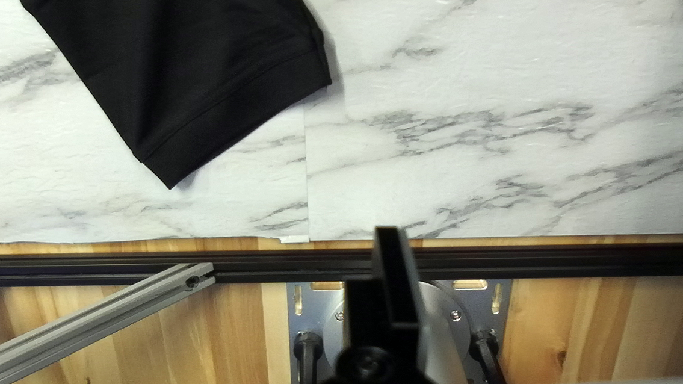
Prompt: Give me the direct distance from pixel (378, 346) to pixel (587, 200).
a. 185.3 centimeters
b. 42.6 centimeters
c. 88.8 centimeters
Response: b

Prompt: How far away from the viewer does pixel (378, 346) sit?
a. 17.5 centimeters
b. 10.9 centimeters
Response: b

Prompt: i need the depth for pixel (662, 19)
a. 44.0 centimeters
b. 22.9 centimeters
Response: a

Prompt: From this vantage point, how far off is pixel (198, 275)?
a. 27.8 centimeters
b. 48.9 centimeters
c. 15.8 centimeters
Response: b

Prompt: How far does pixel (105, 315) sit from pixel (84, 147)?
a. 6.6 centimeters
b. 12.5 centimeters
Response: b

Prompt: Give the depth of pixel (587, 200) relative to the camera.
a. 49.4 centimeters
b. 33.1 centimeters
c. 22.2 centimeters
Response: a

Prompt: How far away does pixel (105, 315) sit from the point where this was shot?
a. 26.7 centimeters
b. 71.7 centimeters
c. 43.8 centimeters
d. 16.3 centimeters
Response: c

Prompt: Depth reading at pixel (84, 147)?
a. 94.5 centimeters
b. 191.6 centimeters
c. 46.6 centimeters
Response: c

